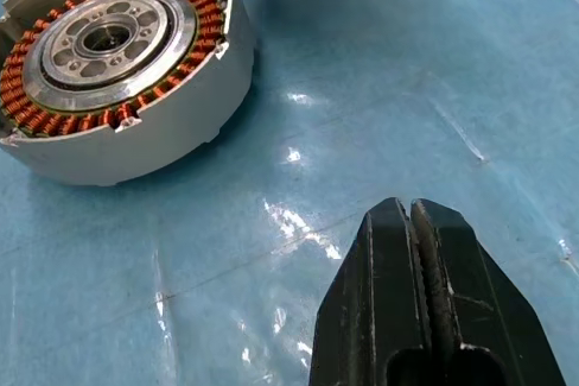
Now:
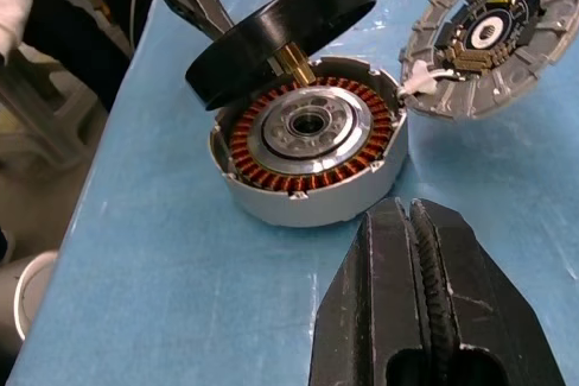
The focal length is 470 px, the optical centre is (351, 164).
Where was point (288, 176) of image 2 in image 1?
[76, 114]
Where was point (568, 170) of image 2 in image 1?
[451, 36]
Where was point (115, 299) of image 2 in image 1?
out of view
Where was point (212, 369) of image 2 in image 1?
out of view
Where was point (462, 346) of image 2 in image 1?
on the gripper
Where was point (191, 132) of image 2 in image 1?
out of view
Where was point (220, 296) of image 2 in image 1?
[18, 305]
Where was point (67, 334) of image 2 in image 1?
out of view
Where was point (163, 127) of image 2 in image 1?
out of view
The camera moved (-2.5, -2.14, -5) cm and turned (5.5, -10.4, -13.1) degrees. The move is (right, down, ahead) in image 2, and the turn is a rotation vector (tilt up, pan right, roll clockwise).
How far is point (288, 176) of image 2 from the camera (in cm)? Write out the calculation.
Match in image 1: (76, 114)
Lens distortion: small
Without the rotation = (76, 114) rotated by (-5.5, 10.4, 13.1) degrees = (194, 115)
Disparity in x = 194 - 288 = -94 px
Pixels from centre = 194 - 351 = -157 px
Depth = (focal length · move right - pixels from centre · move ahead) / disparity = (470 · (-2.5) - (-157) · (-5)) / (-94) = (-1175 - 785) / (-94) = -1960 / (-94) = 20.9 cm
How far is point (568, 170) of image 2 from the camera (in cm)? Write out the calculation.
Match in image 1: (451, 36)
Lens distortion: small
Without the rotation = (451, 36) rotated by (-5.5, 10.4, 13.1) degrees = (564, 114)
Disparity in y = 114 - 170 = -56 px
Pixels from centre = 114 - 164 = -50 px
Depth = (focal length · move down - pixels from centre · move ahead) / disparity = (470 · (-2.14) - (-50) · (-5)) / (-56) = (-1005.8 - 250) / (-56) = -1255.8 / (-56) = 22.4 cm
